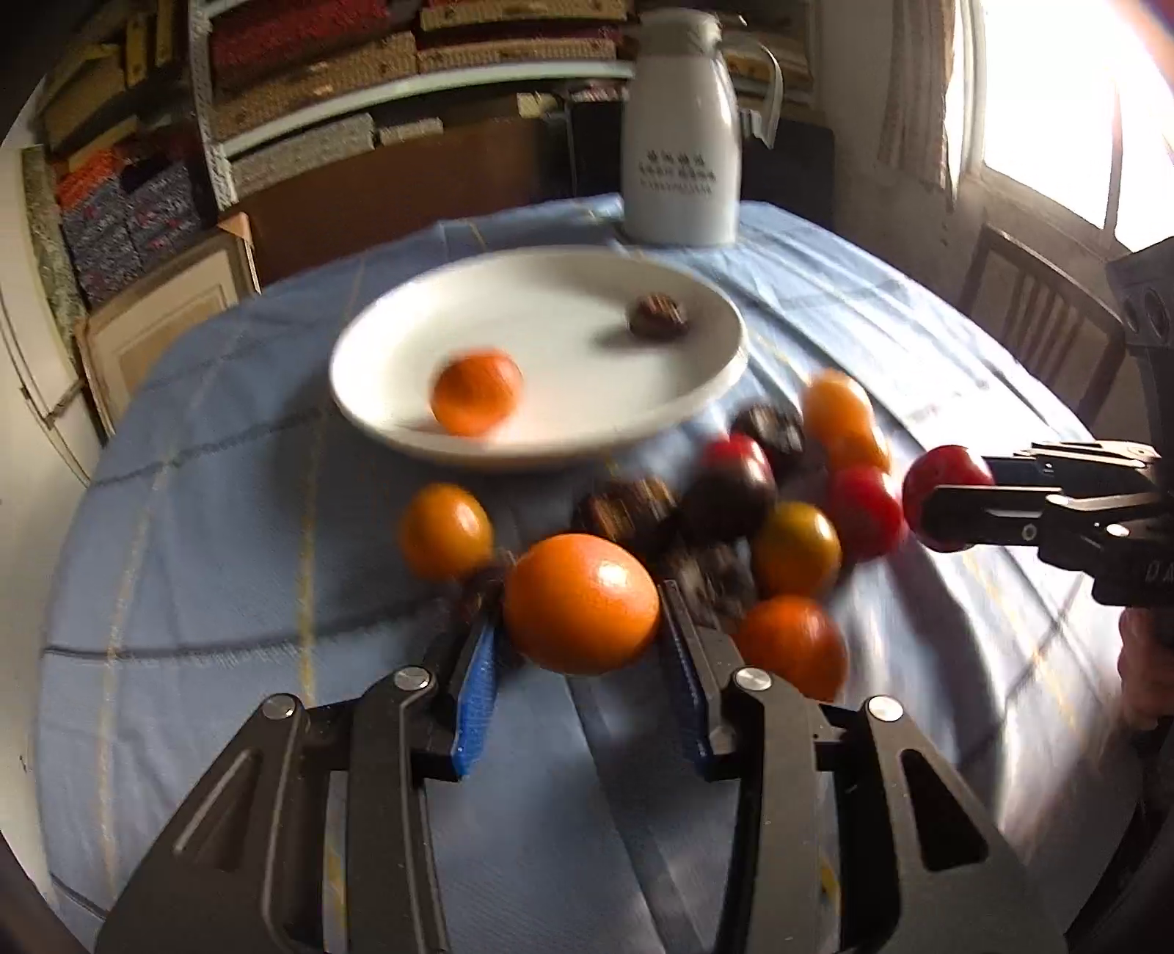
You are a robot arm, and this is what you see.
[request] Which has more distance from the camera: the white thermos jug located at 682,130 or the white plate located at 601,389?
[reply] the white thermos jug
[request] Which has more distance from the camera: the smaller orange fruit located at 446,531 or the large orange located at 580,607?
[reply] the smaller orange fruit
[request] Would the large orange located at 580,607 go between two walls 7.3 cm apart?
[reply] yes
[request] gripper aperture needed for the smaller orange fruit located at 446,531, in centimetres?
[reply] 3.5 cm
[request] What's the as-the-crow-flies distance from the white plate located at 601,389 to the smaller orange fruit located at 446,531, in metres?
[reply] 0.133 m
